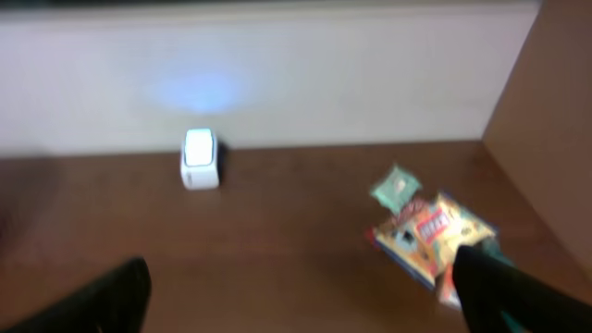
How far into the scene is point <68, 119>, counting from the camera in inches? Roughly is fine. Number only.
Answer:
32
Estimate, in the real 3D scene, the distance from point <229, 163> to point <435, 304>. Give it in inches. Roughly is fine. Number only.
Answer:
23
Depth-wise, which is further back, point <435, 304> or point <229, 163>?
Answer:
point <229, 163>
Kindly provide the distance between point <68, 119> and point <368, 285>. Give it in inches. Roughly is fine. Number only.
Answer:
34
